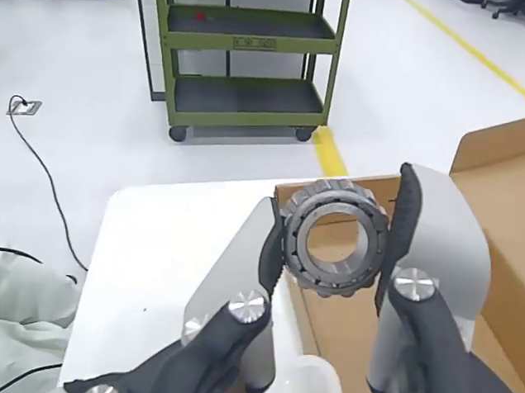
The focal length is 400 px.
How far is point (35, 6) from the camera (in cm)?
253.8
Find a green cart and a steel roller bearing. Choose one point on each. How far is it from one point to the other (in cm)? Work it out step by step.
Green cart: pixel (199, 101), depth ≈ 157.2 cm
Steel roller bearing: pixel (324, 198), depth ≈ 11.6 cm
Gap in the image plane ≈ 61.3 cm
Depth gap = 157.2 - 11.6 = 145.6 cm
Straight-line distance = sqrt(gap in the image plane^2 + depth gap^2) = sqrt(61.3^2 + 145.6^2) = 158.0 cm
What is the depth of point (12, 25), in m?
2.287
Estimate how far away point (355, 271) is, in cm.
12.0
